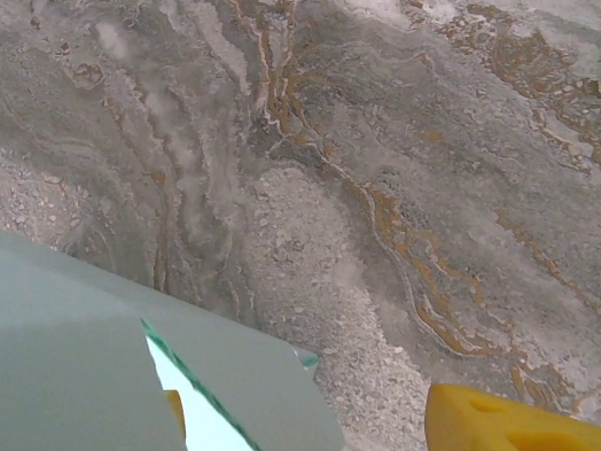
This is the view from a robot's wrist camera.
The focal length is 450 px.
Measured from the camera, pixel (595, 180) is 0.184 metres away.
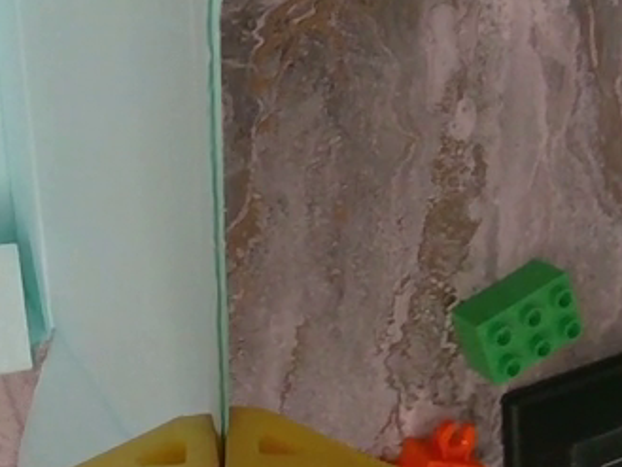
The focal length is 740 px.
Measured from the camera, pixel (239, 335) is 0.294 metres away.
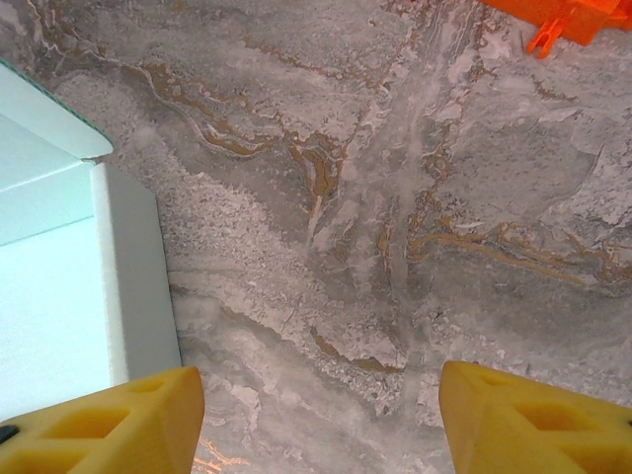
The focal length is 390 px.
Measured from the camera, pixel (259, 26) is 0.192 metres away.
